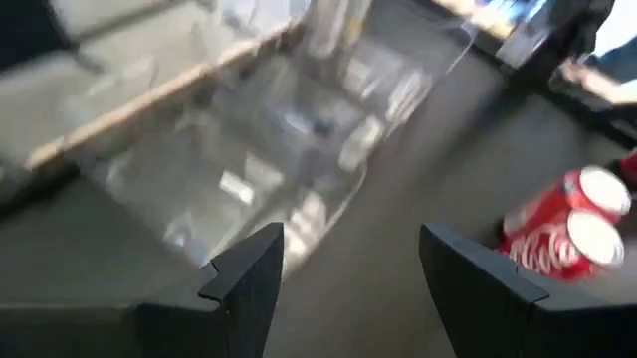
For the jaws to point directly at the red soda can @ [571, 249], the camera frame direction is down.
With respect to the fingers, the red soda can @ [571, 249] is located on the right.
